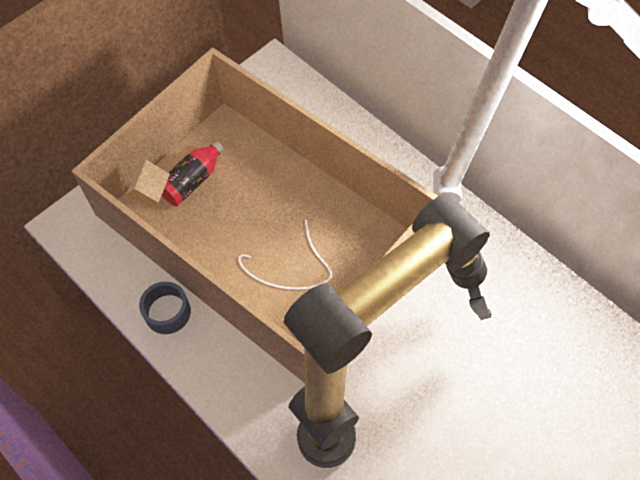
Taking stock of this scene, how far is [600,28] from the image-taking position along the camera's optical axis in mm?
2955

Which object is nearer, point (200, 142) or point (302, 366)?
point (302, 366)

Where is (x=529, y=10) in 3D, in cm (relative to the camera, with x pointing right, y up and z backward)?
(29.2, 32.0, -116.6)

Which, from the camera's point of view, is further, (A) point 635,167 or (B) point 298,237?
(B) point 298,237

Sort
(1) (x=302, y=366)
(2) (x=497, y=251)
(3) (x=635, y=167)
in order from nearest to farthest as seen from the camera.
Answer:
(3) (x=635, y=167) → (1) (x=302, y=366) → (2) (x=497, y=251)

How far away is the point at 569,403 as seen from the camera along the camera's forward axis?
1.546m

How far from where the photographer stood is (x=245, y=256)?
1.712m

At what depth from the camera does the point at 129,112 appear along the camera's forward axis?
2.153 meters

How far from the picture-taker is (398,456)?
151.1cm

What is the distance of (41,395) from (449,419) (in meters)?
1.337

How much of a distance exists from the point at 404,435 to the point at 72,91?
1.103m

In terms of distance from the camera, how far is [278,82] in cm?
193.6

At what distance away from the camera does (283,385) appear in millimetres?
1584

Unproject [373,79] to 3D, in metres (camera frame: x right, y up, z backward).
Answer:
(0.118, 0.354, -1.847)

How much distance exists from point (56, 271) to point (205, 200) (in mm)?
789

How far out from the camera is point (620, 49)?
2.906m

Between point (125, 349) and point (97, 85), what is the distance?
817 millimetres

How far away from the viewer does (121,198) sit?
1.796 meters

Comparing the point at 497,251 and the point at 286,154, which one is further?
the point at 286,154

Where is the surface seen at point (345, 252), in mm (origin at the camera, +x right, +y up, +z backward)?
(52, -26, -1712)

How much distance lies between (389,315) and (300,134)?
426 millimetres

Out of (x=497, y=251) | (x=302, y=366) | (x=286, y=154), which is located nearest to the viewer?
(x=302, y=366)

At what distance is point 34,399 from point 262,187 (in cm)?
106.4
